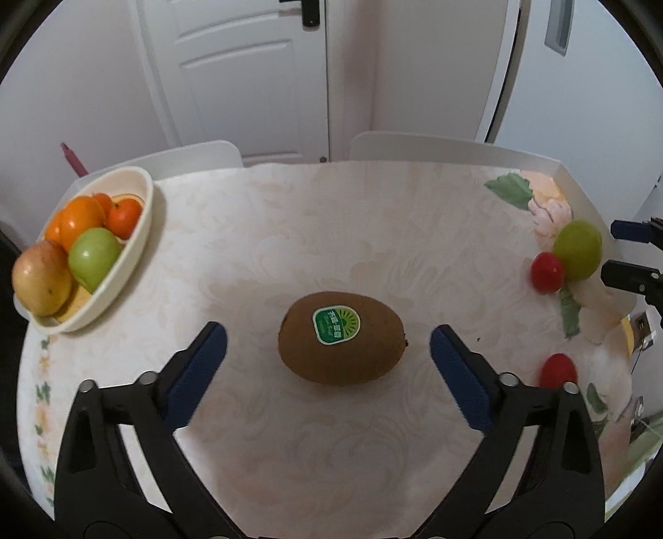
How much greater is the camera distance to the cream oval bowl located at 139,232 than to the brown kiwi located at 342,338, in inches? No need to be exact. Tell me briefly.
Around 2 inches, I think.
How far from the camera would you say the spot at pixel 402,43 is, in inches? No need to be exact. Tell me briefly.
18 inches.
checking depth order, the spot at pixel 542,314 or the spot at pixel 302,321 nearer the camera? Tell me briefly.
The spot at pixel 302,321.
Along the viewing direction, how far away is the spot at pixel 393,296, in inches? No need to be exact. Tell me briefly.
Somewhere near 6 inches.
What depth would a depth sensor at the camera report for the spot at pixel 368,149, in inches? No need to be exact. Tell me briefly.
Roughly 9 inches.
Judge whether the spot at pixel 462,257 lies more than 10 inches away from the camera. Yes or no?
no
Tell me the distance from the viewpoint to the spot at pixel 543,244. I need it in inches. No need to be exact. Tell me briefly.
I'd say 7 inches.
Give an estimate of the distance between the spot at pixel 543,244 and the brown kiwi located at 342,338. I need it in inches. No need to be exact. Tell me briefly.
Estimated: 8 inches.
